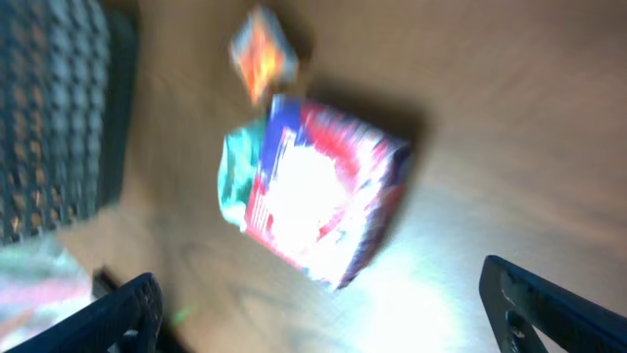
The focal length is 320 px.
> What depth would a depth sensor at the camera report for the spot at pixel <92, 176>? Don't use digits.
nineteen inches
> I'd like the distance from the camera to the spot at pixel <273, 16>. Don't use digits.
thirteen inches
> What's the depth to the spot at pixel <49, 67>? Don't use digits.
fifteen inches
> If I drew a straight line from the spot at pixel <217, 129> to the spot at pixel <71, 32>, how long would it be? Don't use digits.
nine inches
